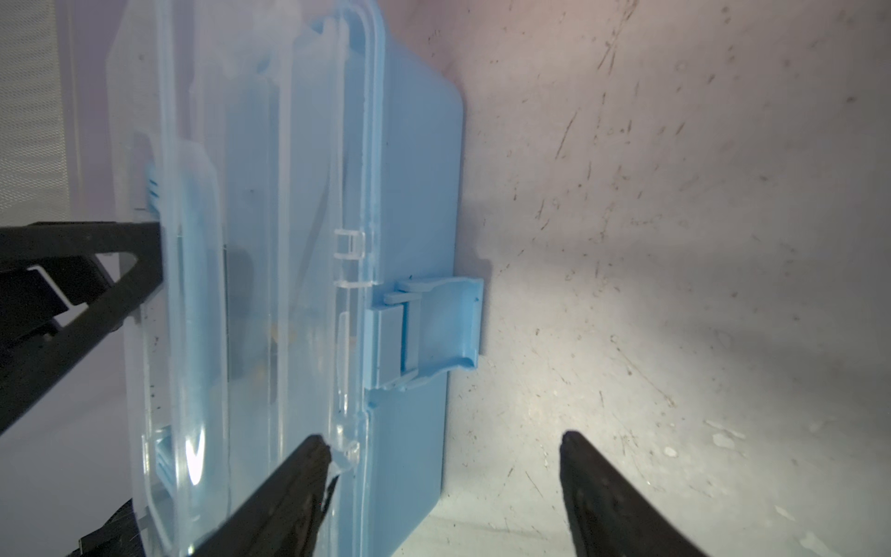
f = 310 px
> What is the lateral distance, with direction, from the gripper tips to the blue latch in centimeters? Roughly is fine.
1 left
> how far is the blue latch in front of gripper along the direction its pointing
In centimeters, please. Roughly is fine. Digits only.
6
